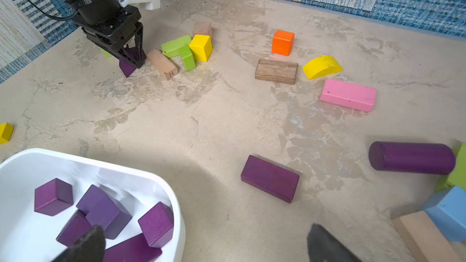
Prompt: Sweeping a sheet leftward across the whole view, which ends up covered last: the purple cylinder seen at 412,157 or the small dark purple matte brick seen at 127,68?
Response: The small dark purple matte brick.

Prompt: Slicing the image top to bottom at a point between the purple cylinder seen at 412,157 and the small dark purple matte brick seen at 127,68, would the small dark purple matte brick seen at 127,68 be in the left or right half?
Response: Left.

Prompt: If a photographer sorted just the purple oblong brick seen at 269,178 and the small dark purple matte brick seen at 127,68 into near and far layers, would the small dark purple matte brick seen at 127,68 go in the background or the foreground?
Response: The background.

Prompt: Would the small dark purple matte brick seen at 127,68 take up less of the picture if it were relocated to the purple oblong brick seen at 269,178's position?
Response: No.

